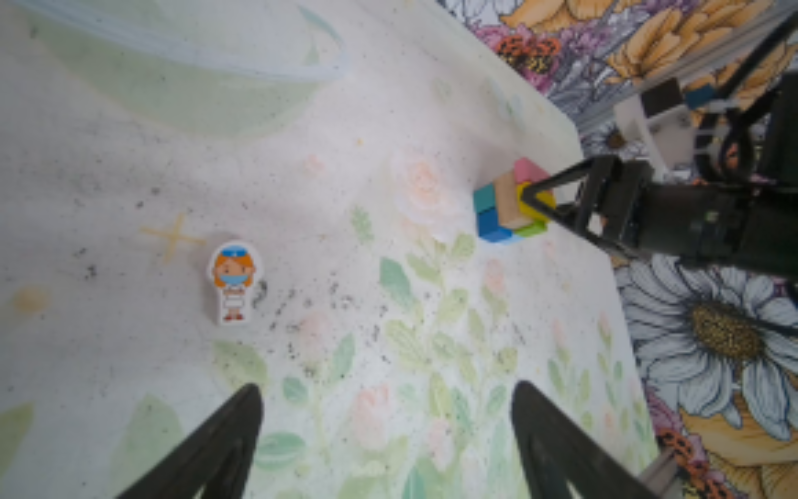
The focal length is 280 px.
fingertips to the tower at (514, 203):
294 mm.
